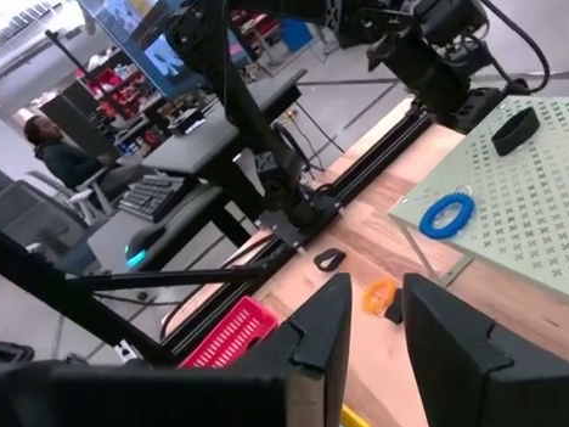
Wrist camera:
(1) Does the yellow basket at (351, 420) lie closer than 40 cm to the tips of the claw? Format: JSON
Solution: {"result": true}
